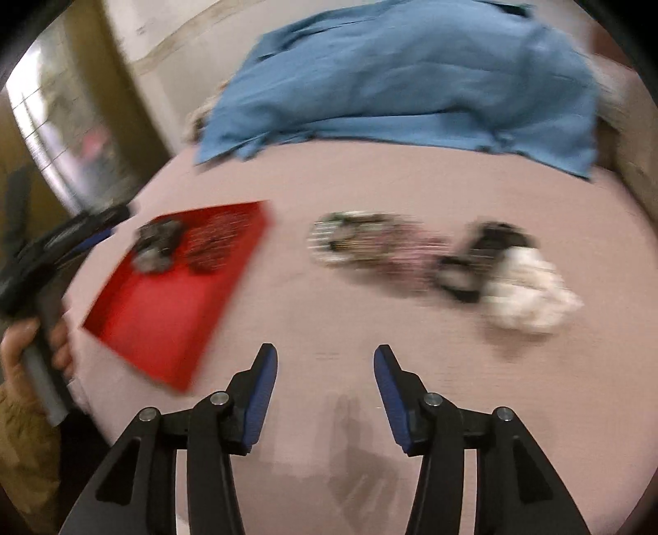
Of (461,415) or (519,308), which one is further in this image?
(519,308)

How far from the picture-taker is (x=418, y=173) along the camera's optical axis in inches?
12.91

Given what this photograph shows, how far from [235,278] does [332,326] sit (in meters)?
0.111

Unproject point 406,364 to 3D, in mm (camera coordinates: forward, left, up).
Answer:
(175, -61, -61)

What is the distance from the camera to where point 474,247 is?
200mm

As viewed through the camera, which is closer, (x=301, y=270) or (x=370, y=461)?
(x=370, y=461)

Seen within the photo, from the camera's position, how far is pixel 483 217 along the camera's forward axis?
25.1 centimetres

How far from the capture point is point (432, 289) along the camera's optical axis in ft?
0.693

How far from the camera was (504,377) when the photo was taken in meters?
0.147

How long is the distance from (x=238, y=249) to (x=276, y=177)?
0.216 m

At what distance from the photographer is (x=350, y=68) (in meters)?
0.365

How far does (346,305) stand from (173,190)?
21.52 inches

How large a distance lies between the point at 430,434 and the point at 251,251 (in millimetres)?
248

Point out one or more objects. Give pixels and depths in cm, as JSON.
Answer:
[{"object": "tray", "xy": [156, 305], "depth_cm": 26.6}]

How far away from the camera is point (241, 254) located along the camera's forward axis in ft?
0.820

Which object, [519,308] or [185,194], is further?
[185,194]

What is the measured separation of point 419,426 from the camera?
0.066 meters

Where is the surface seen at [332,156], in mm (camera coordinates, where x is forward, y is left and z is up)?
(413, -14, 229)
